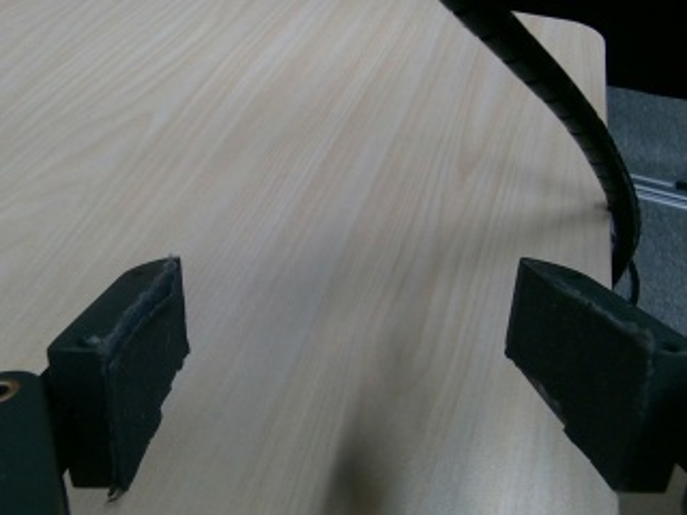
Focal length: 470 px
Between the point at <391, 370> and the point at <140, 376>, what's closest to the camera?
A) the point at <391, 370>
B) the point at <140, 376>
B)

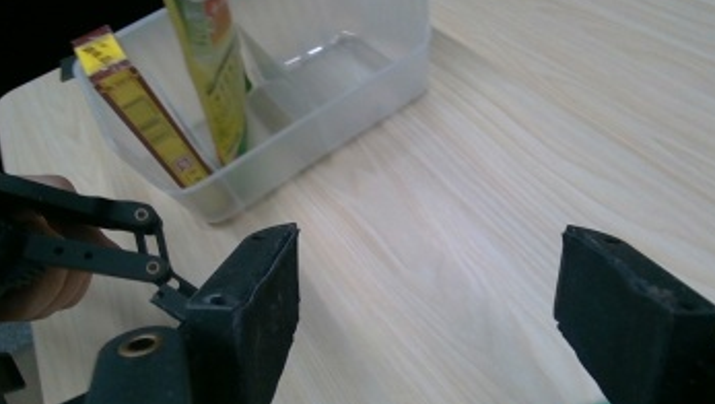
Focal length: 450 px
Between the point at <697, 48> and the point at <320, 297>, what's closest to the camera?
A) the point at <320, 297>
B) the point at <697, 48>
A)

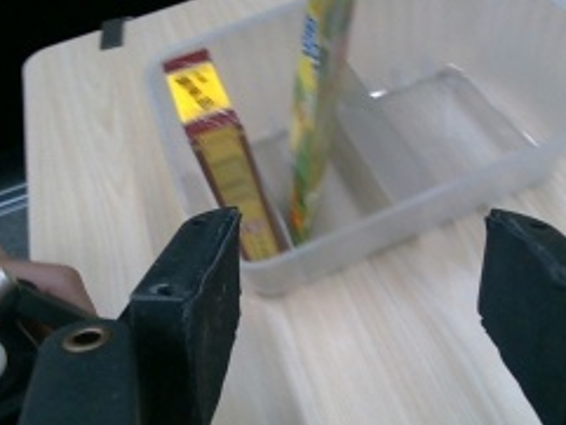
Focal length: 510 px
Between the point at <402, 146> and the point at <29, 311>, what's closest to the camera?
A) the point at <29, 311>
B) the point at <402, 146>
A)

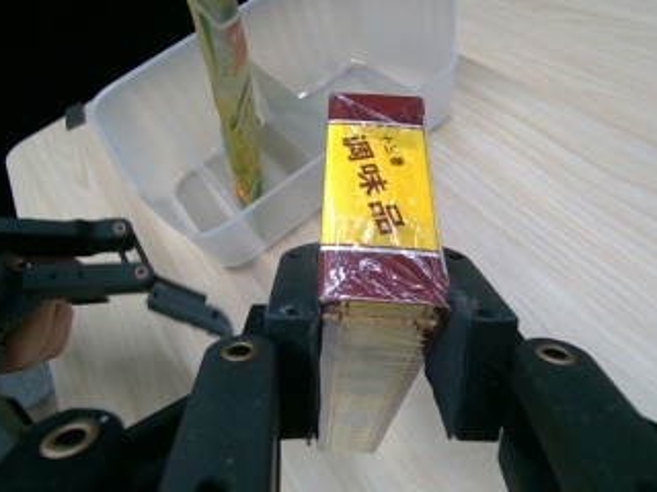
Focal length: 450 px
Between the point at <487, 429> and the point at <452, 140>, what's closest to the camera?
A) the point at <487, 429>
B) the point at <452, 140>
A)

